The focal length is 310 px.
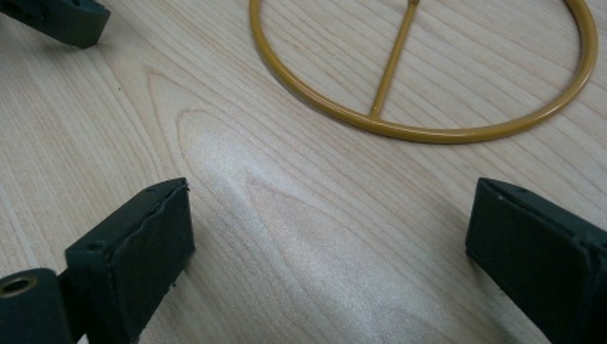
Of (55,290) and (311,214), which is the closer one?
(55,290)

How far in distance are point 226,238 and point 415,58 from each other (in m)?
0.109

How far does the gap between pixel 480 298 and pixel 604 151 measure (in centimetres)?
7.8

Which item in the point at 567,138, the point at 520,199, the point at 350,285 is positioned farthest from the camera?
the point at 567,138

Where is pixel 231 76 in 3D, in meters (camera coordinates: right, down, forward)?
(-0.031, -0.041, 0.133)

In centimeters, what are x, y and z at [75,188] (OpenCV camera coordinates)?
(-8.0, 0.6, 10.8)

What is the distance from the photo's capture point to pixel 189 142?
4.62 inches

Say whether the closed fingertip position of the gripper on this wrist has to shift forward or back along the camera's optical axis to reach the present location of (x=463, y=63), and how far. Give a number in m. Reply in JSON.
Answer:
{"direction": "forward", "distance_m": 0.023}

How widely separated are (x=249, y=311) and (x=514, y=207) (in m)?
0.074

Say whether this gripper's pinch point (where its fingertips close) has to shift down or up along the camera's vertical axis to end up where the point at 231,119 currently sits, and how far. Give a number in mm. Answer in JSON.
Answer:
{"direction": "up", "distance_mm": 27}

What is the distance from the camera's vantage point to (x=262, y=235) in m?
0.100

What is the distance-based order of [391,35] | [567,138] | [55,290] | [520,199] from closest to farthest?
[55,290], [520,199], [567,138], [391,35]

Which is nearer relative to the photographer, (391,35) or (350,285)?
(350,285)

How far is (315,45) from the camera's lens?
0.462 ft

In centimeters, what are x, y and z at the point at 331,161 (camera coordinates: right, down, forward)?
(1.0, -0.4, 11.3)

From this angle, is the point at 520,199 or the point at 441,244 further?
the point at 441,244

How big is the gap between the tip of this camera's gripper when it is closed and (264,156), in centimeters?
2.6

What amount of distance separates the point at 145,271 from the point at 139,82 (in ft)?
0.324

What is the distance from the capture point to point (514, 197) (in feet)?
0.236

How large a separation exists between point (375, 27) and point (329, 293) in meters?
0.120

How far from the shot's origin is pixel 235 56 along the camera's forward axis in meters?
0.139

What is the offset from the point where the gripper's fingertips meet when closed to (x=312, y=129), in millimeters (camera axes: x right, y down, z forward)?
(-5, -23, 7)

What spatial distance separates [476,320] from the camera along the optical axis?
3.47 inches

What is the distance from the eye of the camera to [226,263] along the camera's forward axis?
96mm

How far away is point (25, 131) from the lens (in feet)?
0.393

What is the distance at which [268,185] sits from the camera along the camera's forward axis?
0.356 feet
